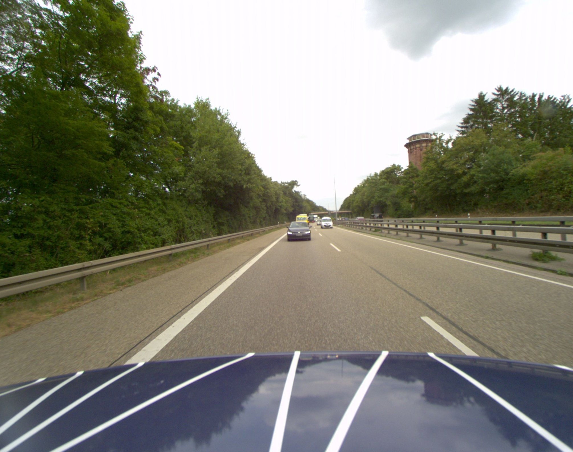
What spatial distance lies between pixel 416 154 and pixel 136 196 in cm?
7583

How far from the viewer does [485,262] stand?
8.35 m

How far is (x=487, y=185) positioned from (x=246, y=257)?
3542 centimetres

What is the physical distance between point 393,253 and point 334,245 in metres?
4.39

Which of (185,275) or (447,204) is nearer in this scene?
(185,275)

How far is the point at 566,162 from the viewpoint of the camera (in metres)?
22.9

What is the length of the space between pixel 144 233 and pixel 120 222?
79.9 inches

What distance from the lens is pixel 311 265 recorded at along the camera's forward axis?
9.12 metres

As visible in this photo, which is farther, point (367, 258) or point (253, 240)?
point (253, 240)

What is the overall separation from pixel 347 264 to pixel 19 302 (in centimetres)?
784

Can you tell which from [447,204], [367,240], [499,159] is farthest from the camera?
[447,204]

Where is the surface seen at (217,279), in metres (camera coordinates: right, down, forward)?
(-2.00, 1.57, 7.74)

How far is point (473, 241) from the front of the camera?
32.6ft

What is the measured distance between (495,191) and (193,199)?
3584cm

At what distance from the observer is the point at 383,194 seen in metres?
77.8

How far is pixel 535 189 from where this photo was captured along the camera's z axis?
2594 cm

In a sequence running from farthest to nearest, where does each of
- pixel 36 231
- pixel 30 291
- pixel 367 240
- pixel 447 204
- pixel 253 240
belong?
pixel 447 204
pixel 253 240
pixel 367 240
pixel 36 231
pixel 30 291

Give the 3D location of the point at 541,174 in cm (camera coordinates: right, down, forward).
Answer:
(2583, -525, 2506)

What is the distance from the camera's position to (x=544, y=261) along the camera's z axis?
23.2ft

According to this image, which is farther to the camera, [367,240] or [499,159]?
[499,159]

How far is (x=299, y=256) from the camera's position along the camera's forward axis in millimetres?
11235

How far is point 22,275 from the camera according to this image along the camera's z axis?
7619 mm

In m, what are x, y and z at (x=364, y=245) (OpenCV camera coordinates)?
(4.34, 1.10, 14.27)
